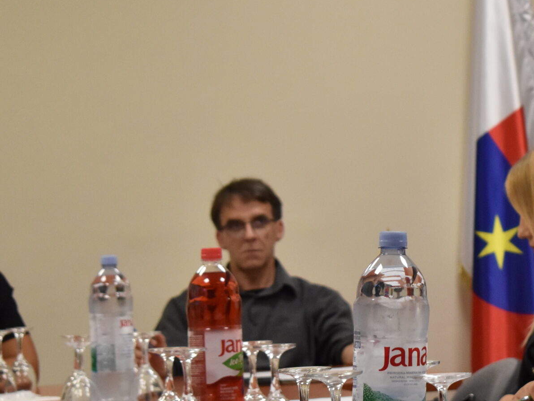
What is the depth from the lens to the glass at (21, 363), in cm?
672.1
